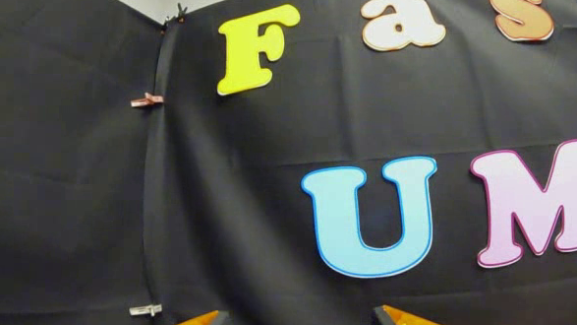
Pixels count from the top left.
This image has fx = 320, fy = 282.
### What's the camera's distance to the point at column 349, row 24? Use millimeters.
876mm.

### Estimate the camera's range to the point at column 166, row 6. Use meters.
1.310m.

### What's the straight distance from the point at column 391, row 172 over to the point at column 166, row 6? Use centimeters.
138.3cm.

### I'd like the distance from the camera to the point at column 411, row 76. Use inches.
30.0in.

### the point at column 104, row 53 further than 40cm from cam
Yes.

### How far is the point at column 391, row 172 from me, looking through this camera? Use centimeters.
73.2cm.

